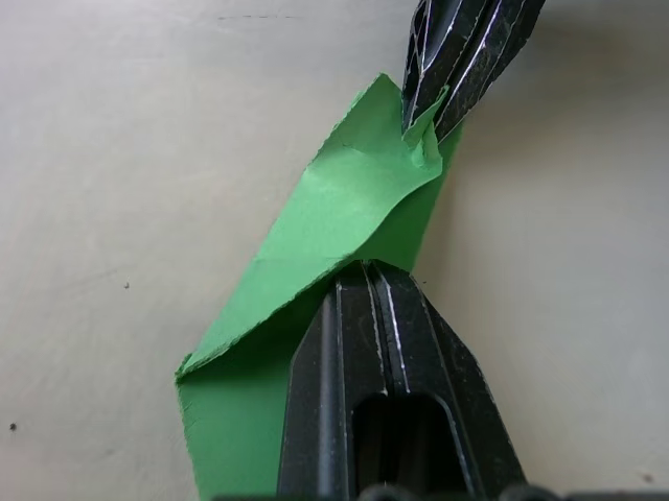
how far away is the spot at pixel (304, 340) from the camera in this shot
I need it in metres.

0.069m.

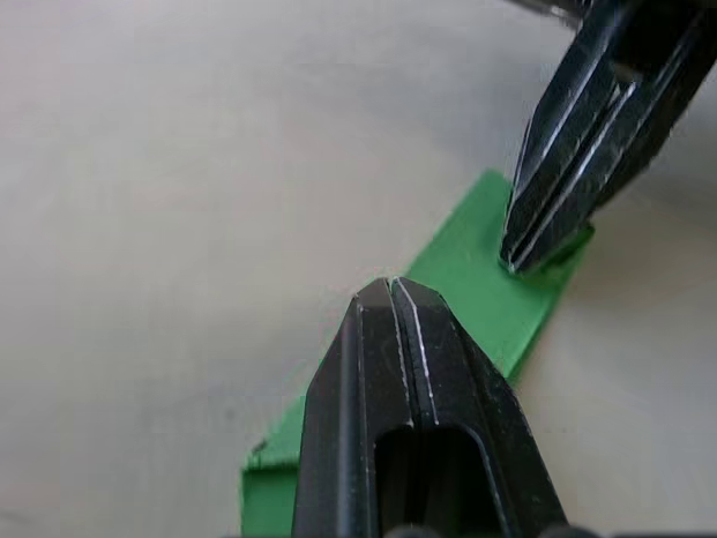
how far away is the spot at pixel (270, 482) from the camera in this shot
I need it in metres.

0.083m.

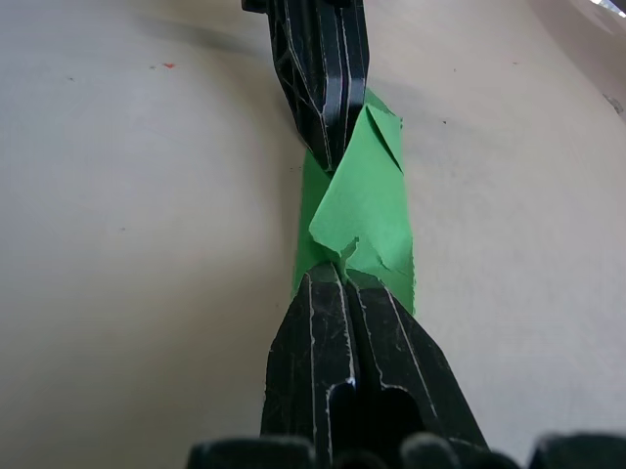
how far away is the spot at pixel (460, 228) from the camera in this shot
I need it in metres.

0.142m.

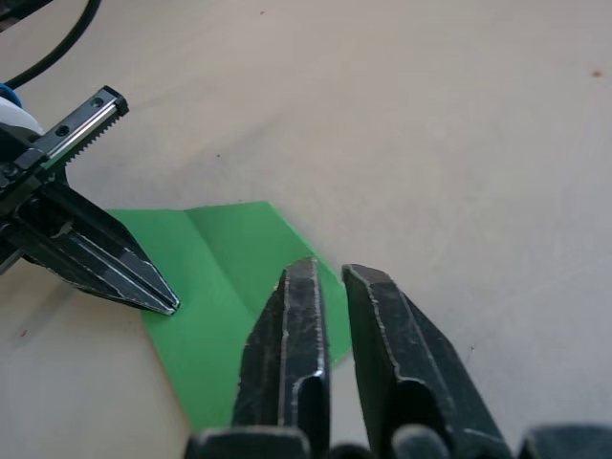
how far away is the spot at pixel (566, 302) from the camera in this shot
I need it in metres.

0.118m.

